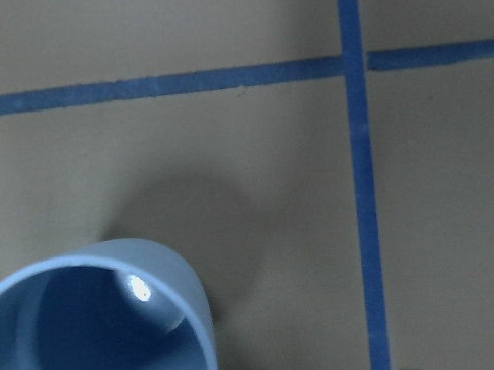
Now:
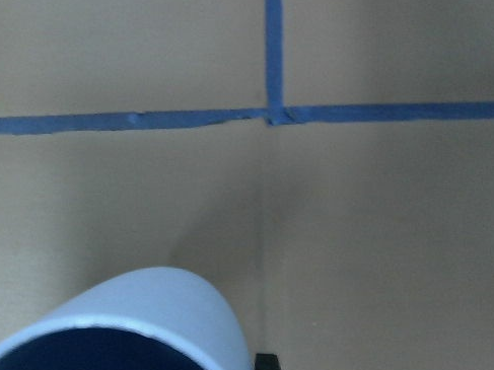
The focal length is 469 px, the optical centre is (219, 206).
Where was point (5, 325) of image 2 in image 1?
out of view
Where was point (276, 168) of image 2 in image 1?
out of view
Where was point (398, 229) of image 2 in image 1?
out of view
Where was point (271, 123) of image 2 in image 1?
out of view
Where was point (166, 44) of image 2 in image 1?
out of view
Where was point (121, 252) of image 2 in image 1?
out of view
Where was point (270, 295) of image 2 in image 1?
out of view
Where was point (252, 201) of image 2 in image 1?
out of view
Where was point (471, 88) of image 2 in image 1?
out of view
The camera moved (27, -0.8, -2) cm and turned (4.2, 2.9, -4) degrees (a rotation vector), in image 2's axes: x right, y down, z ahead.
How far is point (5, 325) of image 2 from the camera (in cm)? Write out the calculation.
Same point in image 1: out of view, so can't triangulate
Depth ≈ 25.8 cm
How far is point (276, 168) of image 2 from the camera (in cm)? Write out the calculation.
Same point in image 1: out of view, so can't triangulate
Depth ≈ 26.0 cm
